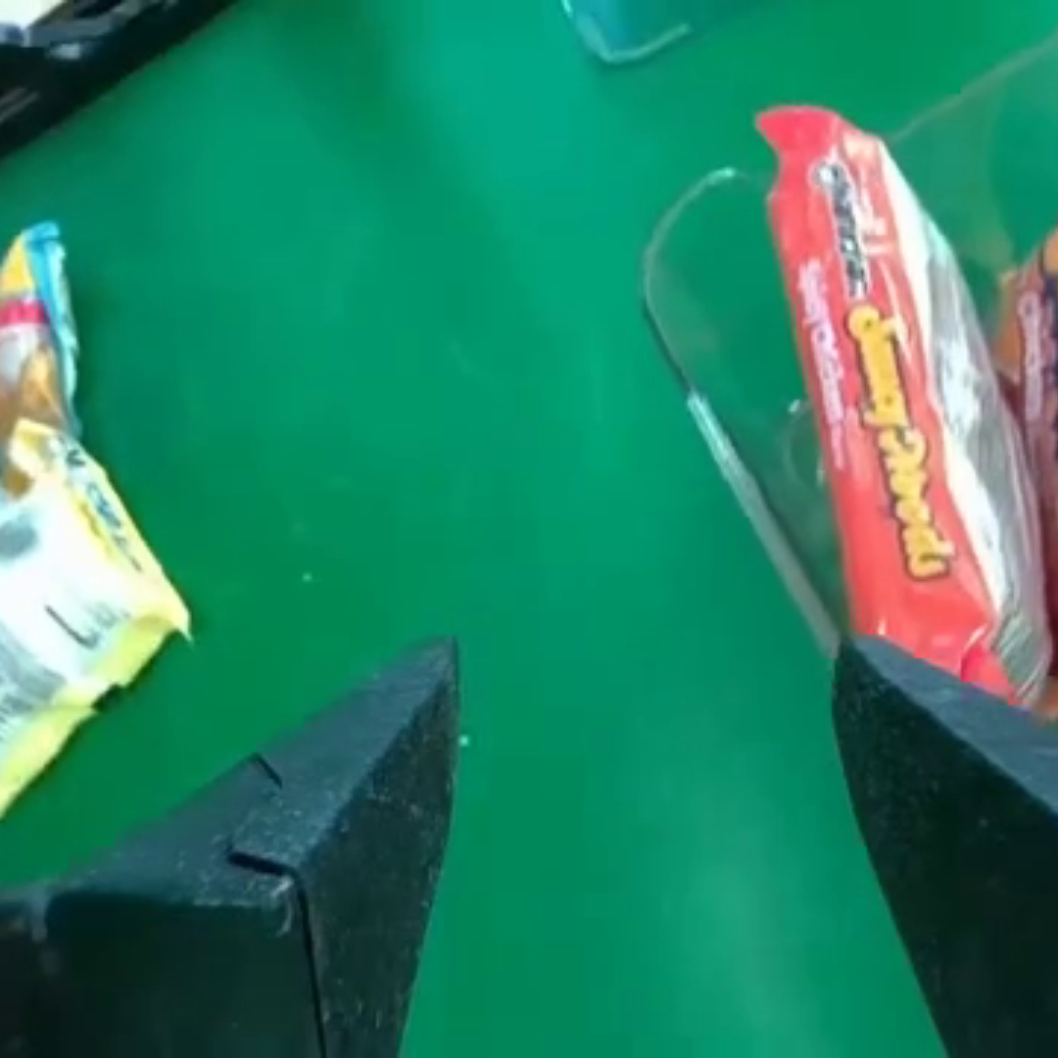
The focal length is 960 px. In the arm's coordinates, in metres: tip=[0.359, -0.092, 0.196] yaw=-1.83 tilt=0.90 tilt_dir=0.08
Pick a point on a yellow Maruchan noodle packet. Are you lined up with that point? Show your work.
Yellow Maruchan noodle packet: pixel (39, 606)
Spot straight below the gripper: (878, 882)
Gap right in the picture ≈ -0.296 m
Gap up in the picture ≈ 0.108 m
Picture right, in the arm's axes = (cos(yaw), sin(yaw)) = (cos(-1.83), sin(-1.83)) = (-0.256, -0.967)
Picture up, in the arm's axes = (-sin(yaw), cos(yaw)) = (0.967, -0.256)
Move = gap right * picture right + gap up * picture up = -0.296 * (-0.256, -0.967) + 0.108 * (0.967, -0.256) = (0.180, 0.259) m
Target = tip + move = (0.359, -0.092) + (0.180, 0.259) = (0.539, 0.167) m
Length of the move = sqrt(0.180^2 + 0.259^2) = 0.315 m
Lined up (within 0.02 m)? 0.315 >= 0.02, so no
